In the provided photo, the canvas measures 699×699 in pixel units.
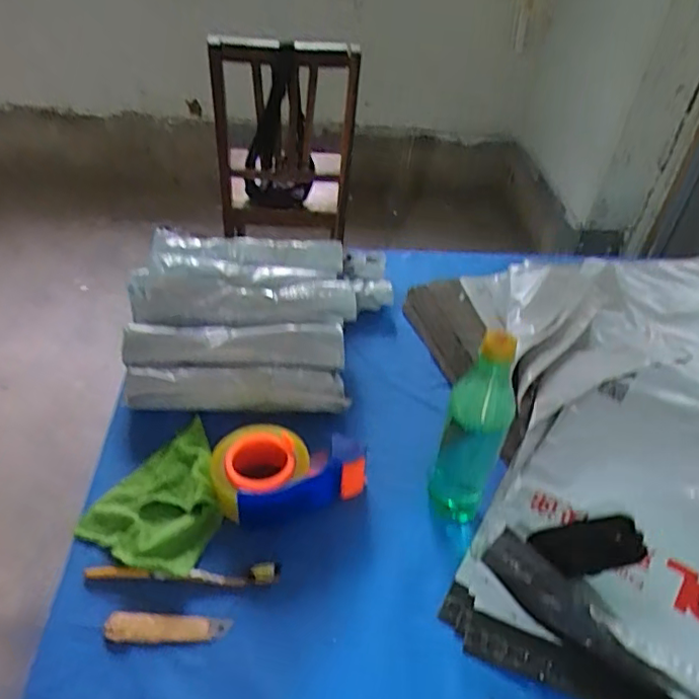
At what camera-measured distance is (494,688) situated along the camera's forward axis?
524mm

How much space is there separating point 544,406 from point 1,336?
1.64 meters

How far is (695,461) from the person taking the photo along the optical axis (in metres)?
0.68

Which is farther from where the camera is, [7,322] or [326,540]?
[7,322]

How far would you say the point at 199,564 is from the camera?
23.04 inches

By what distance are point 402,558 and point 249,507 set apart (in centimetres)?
16.7

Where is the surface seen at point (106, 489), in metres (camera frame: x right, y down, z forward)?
(-0.262, 0.152, 0.648)

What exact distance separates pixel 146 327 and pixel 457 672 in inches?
21.01

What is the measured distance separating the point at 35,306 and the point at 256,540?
5.576 feet

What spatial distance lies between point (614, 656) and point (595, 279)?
0.60m

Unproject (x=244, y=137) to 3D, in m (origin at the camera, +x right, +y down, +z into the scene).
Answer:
(-0.309, -0.625, 1.767)

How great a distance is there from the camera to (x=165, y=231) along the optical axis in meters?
0.95

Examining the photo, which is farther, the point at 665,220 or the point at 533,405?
the point at 665,220

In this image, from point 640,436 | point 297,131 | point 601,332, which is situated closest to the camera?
point 640,436

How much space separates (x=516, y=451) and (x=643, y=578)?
18.4 centimetres

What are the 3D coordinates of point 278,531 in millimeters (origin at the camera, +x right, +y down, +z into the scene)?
(-74, 189, 623)

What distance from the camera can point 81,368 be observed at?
167.4 cm

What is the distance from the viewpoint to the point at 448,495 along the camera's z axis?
2.138 ft

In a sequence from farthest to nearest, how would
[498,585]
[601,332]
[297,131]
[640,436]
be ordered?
[297,131] → [601,332] → [640,436] → [498,585]

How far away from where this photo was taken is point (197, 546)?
1.960 ft

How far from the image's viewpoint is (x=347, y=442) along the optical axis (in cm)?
66.4

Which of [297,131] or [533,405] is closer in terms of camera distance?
[533,405]

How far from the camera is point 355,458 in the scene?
645 millimetres
